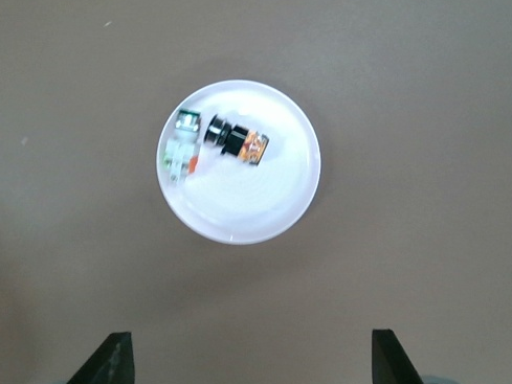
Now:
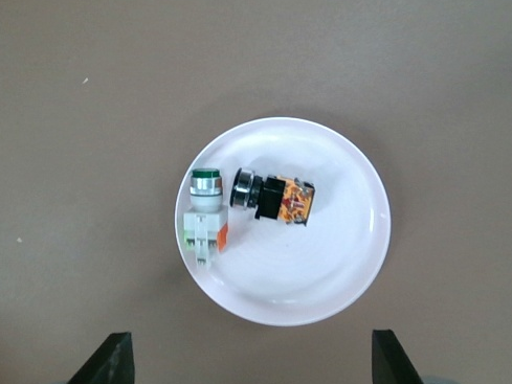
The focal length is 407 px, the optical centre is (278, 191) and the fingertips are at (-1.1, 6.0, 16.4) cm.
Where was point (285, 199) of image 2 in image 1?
[245, 143]
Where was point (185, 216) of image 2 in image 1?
[168, 141]
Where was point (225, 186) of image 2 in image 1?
[202, 126]
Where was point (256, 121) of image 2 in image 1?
[234, 81]
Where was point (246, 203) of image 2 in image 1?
[216, 141]
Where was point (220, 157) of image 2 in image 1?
[202, 104]
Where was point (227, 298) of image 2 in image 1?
[187, 214]
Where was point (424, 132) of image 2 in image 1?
[356, 115]
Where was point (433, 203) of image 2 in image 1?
[354, 169]
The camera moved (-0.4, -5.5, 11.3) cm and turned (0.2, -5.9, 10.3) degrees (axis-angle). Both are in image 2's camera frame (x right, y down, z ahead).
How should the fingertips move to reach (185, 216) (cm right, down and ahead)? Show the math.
Match in image 1: (168, 141)
Lens distortion: small
With the camera's turn undone = (168, 141) rotated by (-0.2, 5.9, -10.3) degrees = (205, 160)
Disparity in y = 160 − 216 = -56 px
Pixels from centre = 160 − 191 = -31 px
Depth = (focal length × move down − pixels from centre × move ahead) / disparity = (407 × (-5.5) − (-31) × 11.3) / (-56) = (-2238.5 − (-350.3)) / (-56) = -1888.2 / (-56) = 33.7 cm
Right of the camera = (x − centre x) × depth / focal length = (185 − 278) × 33.7 / 407 = -7.7 cm
Down from the camera = (y − centre y) × depth / focal length = (216 − 191) × 33.7 / 407 = 2.1 cm
From the fingertips = (right, down, depth) − fingertips = (-7.7, 2.1, 33.7) − (-1.1, 6.0, 16.4) = (-6.6, -3.9, 17.3) cm
Between the fingers? no
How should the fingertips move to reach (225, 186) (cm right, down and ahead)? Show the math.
Match in image 1: (202, 126)
Lens distortion: small
With the camera's turn undone = (202, 126) rotated by (-0.2, 5.9, -10.3) degrees = (234, 139)
Disparity in y = 139 − 186 = -47 px
Pixels from centre = 139 − 191 = -52 px
Depth = (focal length × move down − pixels from centre × move ahead) / disparity = (407 × (-5.5) − (-52) × 11.3) / (-47) = (-2238.5 − (-587.6)) / (-47) = -1650.9 / (-47) = 35.1 cm
Right of the camera = (x − centre x) × depth / focal length = (225 − 278) × 35.1 / 407 = -4.6 cm
Down from the camera = (y − centre y) × depth / focal length = (186 − 191) × 35.1 / 407 = -0.4 cm
From the fingertips = (right, down, depth) − fingertips = (-4.6, -0.4, 35.1) − (-1.1, 6.0, 16.4) = (-3.5, -6.4, 18.7) cm
Between the fingers? no
